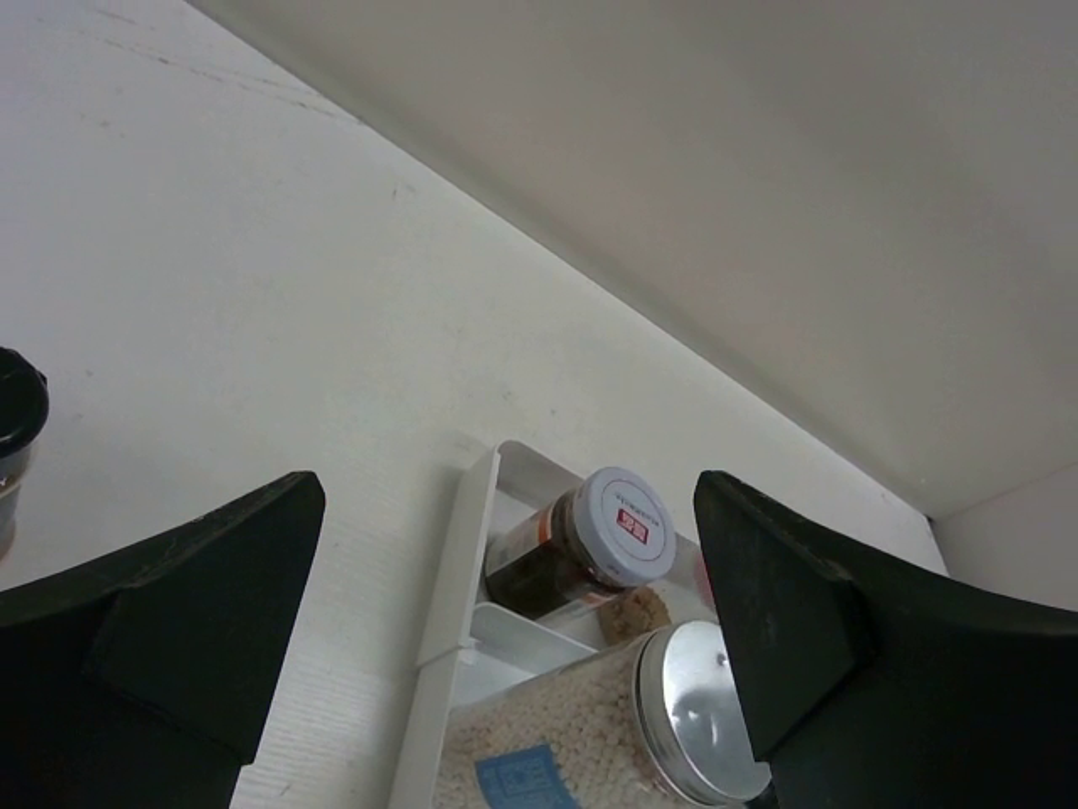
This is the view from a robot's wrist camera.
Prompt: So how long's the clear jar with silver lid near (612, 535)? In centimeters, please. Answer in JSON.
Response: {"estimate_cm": 10.8}

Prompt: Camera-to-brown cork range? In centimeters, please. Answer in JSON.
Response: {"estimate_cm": 42.2}

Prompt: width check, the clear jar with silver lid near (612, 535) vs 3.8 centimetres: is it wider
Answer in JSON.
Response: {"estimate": true}

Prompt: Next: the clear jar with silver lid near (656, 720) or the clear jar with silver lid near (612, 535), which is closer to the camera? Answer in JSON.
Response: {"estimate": "clear jar with silver lid near (656, 720)"}

